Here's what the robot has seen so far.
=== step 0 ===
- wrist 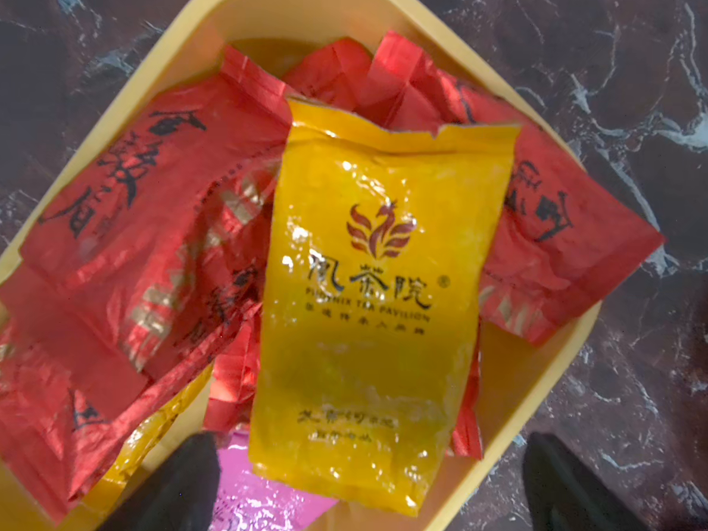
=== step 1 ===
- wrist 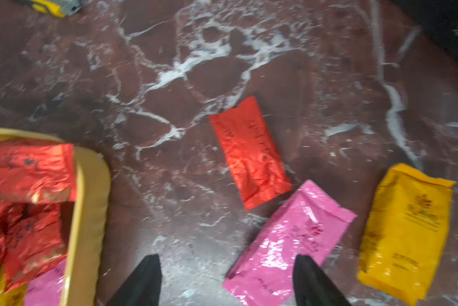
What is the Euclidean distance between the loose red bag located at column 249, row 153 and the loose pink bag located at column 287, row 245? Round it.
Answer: Roughly 3 inches.
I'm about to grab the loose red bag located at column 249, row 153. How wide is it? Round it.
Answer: Roughly 2 inches.
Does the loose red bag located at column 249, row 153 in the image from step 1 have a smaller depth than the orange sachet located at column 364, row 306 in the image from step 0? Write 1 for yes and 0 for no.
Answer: 0
